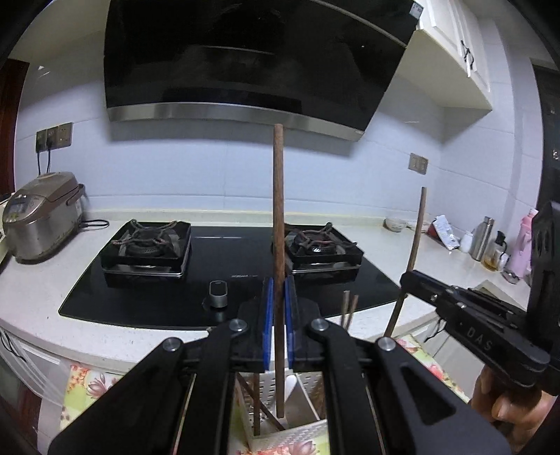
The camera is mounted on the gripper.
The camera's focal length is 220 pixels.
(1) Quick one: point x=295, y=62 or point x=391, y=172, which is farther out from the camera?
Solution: point x=391, y=172
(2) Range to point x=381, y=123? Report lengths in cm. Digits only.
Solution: 82.7
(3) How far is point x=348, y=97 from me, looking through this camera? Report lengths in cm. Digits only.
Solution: 58.7
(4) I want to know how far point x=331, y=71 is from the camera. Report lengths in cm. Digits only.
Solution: 50.8
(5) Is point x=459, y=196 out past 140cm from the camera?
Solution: No.
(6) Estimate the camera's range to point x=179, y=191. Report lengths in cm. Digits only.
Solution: 71.7
